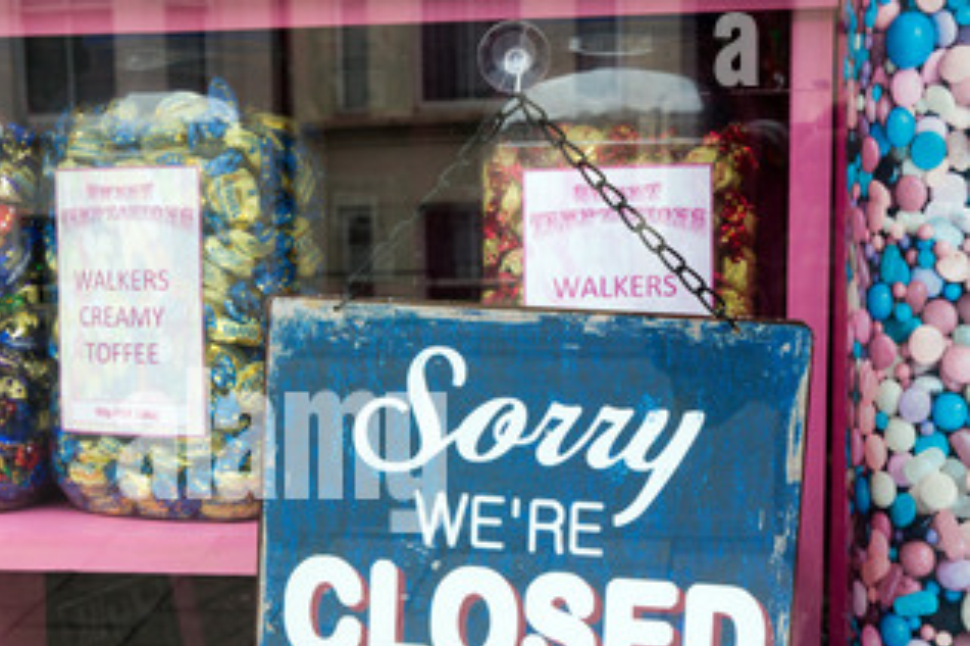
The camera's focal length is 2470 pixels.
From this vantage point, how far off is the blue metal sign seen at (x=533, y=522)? Approximately 135.7 centimetres.
